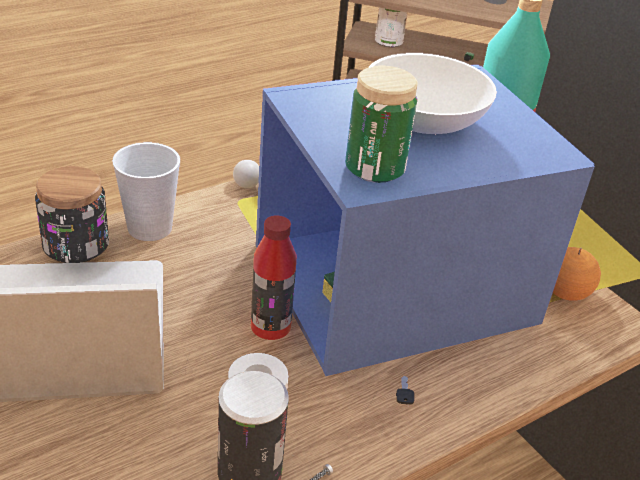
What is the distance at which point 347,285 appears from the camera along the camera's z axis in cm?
90.8

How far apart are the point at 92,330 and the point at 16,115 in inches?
88.77

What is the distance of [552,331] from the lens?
1.082 m

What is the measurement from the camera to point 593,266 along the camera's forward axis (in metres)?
1.098

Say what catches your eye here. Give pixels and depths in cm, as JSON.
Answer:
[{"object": "ball", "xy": [246, 174], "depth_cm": 125.2}, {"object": "key", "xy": [405, 393], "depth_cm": 97.2}]

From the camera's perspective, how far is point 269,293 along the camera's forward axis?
0.982 meters

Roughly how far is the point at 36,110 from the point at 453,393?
231.1 cm

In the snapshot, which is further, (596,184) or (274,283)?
(596,184)

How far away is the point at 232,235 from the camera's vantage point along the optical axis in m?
1.186

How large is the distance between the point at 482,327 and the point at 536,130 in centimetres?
24.9

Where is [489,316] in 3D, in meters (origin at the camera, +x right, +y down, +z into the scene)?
(0.208, 0.094, 1.039)

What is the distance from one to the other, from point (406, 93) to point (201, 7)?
121.37 inches

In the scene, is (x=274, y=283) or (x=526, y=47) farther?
(x=526, y=47)

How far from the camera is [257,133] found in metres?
2.902

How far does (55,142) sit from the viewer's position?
275.1 centimetres

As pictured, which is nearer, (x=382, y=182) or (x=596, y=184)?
(x=382, y=182)

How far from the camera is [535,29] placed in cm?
116.1

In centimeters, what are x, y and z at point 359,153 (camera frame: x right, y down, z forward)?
(4.0, -8.8, 86.3)
